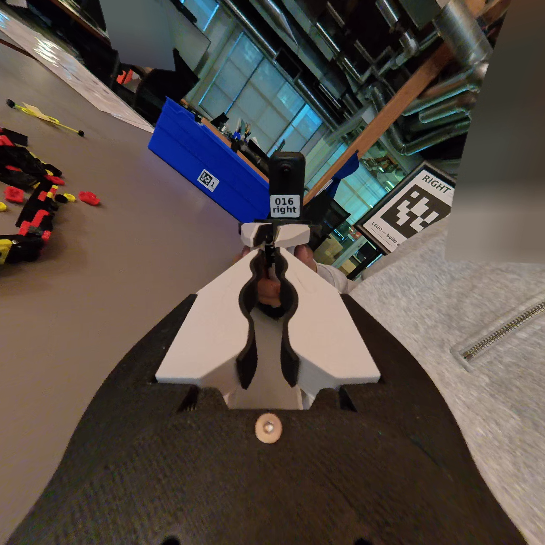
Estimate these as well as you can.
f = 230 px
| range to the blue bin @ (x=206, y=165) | 488mm |
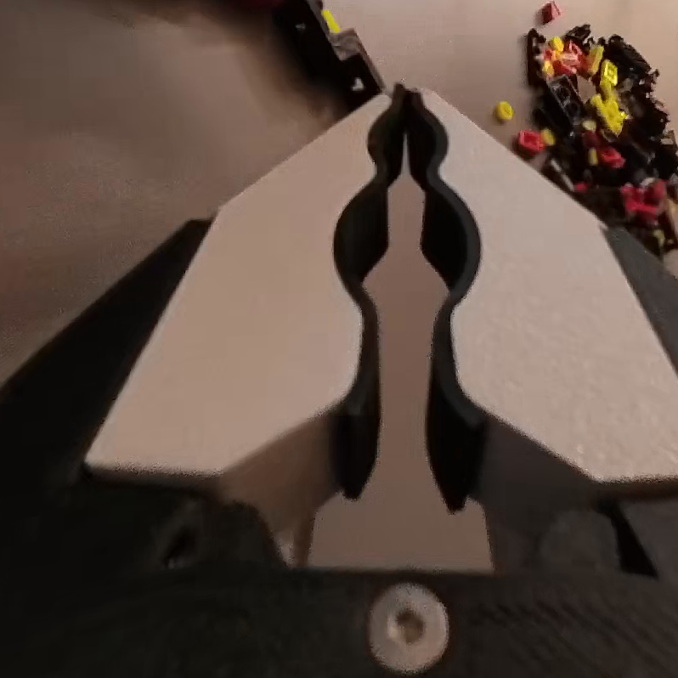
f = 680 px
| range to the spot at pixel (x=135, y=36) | 169mm |
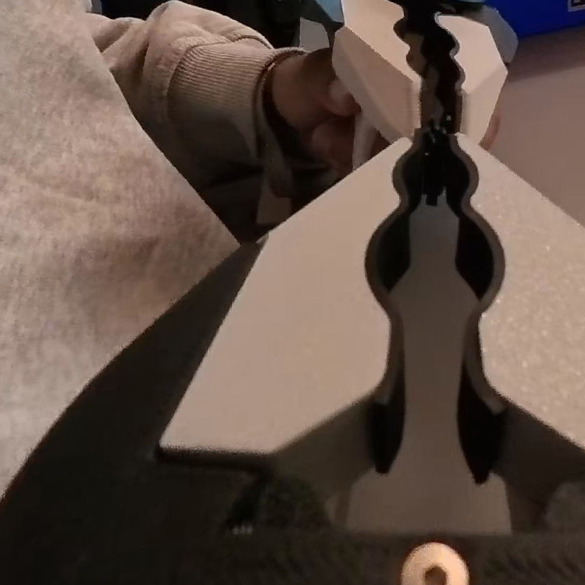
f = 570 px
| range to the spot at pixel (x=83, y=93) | 265mm |
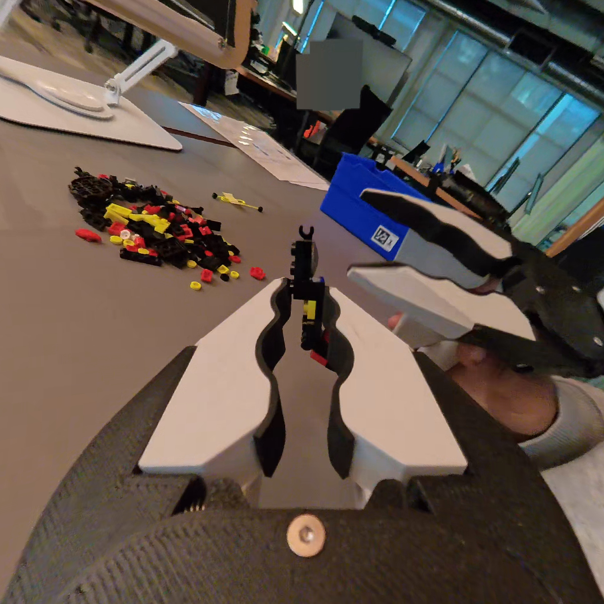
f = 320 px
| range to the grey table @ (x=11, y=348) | 163mm |
